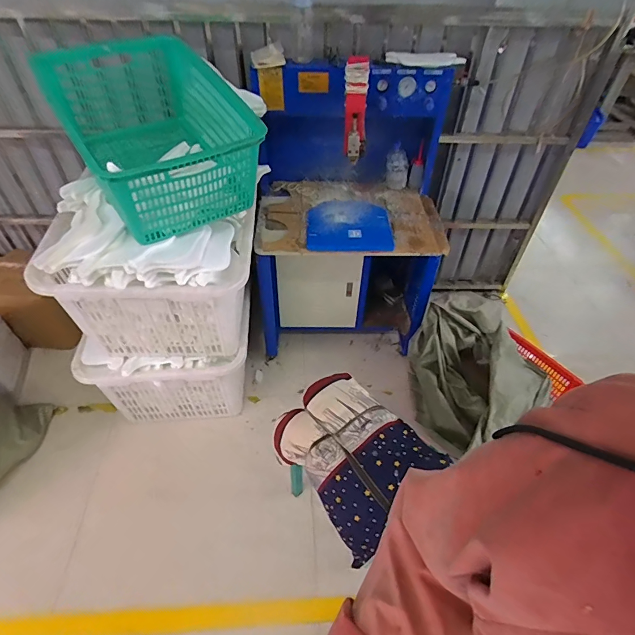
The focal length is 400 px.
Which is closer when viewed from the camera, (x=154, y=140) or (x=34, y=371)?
(x=154, y=140)

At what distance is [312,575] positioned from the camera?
121.6 cm

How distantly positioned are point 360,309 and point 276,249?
0.567 m

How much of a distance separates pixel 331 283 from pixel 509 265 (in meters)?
0.954

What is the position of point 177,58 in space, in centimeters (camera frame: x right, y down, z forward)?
(-40.5, -74.9, 113.9)

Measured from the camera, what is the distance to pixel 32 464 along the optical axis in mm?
1431

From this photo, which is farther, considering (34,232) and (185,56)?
(34,232)

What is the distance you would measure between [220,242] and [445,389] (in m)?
0.882

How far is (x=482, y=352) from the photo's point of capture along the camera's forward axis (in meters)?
1.450

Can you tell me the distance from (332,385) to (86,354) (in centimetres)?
80.0

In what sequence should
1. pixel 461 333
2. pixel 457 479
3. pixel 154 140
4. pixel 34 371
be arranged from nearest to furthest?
pixel 457 479 → pixel 154 140 → pixel 461 333 → pixel 34 371

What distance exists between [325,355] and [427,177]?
0.850 meters

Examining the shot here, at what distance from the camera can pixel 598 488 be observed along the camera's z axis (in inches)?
8.09

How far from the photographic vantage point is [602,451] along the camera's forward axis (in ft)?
0.693

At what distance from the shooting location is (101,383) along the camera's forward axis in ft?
4.173

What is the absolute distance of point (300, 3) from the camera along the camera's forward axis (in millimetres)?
1253

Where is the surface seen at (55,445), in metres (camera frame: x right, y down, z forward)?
(-0.980, 0.482, 1.481)

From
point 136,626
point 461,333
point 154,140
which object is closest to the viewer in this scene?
point 136,626

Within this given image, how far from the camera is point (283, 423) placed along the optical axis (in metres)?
1.094

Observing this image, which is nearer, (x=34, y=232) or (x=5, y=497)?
(x=5, y=497)

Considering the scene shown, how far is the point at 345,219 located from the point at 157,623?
135.7 centimetres

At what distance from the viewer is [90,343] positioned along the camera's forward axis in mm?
1255

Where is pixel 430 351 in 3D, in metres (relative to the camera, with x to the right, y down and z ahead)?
(0.404, 0.123, 1.411)
